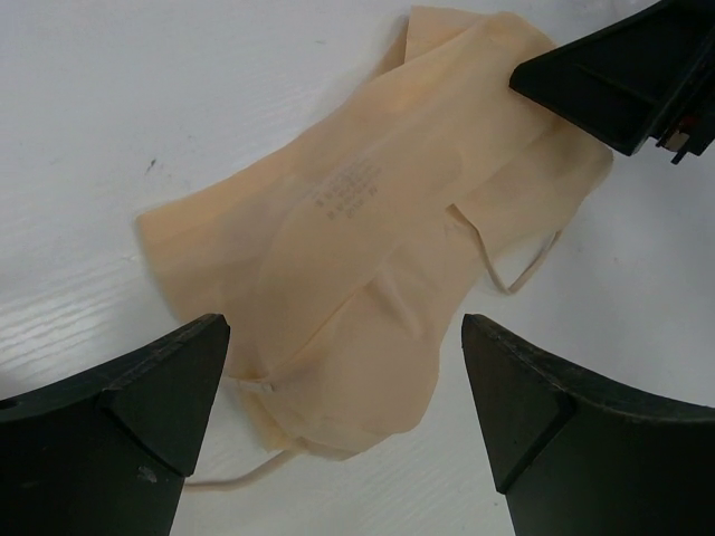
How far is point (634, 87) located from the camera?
20.2 centimetres

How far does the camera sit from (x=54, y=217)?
19.5cm

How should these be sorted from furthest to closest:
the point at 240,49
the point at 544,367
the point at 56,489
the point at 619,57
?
the point at 240,49, the point at 619,57, the point at 544,367, the point at 56,489

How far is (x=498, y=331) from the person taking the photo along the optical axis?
12.1 centimetres

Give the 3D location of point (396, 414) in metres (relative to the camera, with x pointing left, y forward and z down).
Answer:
(-0.020, 0.244, 0.079)

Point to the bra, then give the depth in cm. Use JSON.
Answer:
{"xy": [336, 235], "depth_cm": 22.7}

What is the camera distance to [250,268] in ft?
0.739

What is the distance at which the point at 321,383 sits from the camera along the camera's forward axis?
0.720 feet

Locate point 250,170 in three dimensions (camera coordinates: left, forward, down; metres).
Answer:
(0.058, 0.229, -0.055)

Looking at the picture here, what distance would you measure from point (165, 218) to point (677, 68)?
0.244 m

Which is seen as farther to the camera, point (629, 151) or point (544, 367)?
point (629, 151)

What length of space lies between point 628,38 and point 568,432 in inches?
8.02

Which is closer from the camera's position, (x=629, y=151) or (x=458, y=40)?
(x=629, y=151)

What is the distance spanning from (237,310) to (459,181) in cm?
14.0

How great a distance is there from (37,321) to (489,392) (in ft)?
0.630

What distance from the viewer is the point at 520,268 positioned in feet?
0.980

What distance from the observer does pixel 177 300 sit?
0.213 m

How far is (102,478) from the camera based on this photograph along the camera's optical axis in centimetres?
7.8
